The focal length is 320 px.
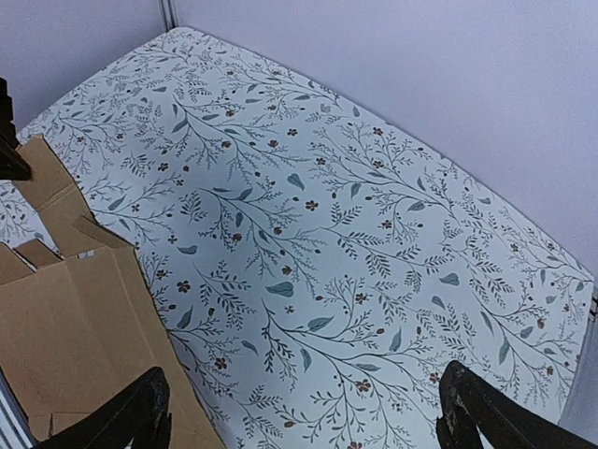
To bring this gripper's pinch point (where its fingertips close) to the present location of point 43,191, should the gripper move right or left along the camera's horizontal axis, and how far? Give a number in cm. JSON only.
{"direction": "left", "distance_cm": 20.7}

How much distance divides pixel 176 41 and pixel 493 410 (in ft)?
2.755

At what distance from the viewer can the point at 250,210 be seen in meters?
0.428

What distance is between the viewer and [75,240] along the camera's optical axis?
22.0 cm

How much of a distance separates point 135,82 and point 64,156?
0.718ft

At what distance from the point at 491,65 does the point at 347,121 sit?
25.9cm

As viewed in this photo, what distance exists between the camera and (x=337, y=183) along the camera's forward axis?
45.9 cm

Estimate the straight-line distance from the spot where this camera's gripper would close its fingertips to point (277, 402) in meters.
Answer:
0.264

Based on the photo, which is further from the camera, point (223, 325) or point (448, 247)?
point (448, 247)

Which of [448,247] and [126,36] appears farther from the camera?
[126,36]

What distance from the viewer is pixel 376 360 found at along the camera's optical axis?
34.1cm

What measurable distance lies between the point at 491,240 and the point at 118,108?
27.45 inches

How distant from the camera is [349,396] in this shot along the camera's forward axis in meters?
0.319

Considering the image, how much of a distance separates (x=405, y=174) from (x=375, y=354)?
10.93 inches

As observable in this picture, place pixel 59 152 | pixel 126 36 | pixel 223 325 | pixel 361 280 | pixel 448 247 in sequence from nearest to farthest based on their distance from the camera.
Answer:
pixel 223 325 < pixel 361 280 < pixel 448 247 < pixel 59 152 < pixel 126 36

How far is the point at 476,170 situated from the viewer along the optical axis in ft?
1.571

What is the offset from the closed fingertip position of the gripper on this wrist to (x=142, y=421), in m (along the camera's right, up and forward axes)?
(-0.044, -0.001, -0.026)

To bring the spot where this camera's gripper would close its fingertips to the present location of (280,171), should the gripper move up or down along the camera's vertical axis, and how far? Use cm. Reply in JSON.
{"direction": "up", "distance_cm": 12.7}

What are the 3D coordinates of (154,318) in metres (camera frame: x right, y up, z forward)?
(-0.104, -0.068, 0.203)

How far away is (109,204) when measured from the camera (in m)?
0.420

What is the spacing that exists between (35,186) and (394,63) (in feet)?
1.634

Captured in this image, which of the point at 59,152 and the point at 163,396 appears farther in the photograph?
the point at 59,152

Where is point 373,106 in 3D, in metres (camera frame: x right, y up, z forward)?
(0.131, 0.210, 0.540)

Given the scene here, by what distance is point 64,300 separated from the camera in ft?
0.818

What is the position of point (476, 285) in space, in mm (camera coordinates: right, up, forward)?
(246, -88, 393)

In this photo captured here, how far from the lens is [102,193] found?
1.407 feet

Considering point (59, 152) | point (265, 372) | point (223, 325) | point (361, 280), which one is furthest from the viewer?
point (59, 152)
